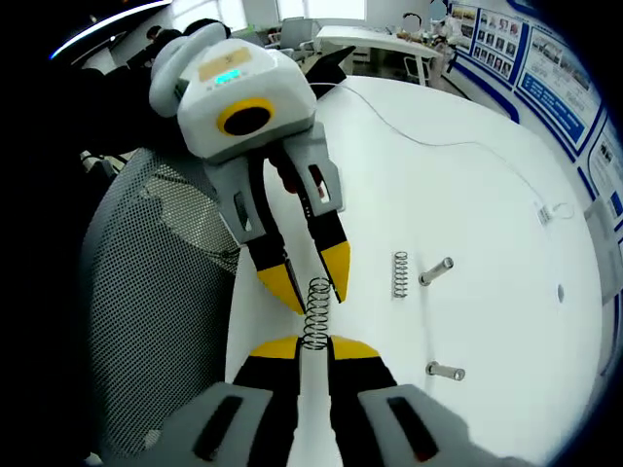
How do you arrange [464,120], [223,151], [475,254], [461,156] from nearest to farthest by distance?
[223,151], [475,254], [461,156], [464,120]

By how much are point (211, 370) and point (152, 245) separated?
0.165 m

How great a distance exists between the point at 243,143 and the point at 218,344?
0.776 feet

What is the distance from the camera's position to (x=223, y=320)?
234 millimetres

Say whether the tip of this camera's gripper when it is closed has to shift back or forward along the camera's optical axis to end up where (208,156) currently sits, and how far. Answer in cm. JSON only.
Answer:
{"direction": "back", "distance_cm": 3.4}

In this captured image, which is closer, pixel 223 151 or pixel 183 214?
pixel 223 151

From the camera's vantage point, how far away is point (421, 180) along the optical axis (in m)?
0.278

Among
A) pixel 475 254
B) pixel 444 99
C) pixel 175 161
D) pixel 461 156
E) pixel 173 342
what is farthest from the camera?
pixel 444 99

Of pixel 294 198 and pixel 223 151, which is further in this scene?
pixel 294 198

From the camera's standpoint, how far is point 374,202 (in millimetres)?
263

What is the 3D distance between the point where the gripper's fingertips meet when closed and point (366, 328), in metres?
0.091

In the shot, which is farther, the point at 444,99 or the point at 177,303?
the point at 444,99

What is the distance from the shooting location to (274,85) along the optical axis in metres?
0.064

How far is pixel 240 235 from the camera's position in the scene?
5.07 inches

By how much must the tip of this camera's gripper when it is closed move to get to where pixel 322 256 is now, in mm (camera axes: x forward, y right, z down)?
(12, 1, -51)

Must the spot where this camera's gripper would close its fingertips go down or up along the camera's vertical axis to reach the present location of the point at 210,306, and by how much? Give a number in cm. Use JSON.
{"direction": "down", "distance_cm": 2.1}

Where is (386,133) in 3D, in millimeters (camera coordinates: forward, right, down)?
(333, 134, -200)

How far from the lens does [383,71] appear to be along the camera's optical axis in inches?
72.91

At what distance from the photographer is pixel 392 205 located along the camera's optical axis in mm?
260

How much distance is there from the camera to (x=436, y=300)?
201mm

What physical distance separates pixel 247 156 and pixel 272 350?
11.3cm

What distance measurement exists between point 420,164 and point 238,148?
29.9 cm

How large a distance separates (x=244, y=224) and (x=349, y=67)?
2.676 meters

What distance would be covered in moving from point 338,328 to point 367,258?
0.280 feet

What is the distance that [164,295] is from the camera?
0.170m

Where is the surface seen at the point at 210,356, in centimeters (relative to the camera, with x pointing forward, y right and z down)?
(20.1, -13.0, 14.4)

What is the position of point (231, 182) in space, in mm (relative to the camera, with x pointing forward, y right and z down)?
(121, -54, -37)
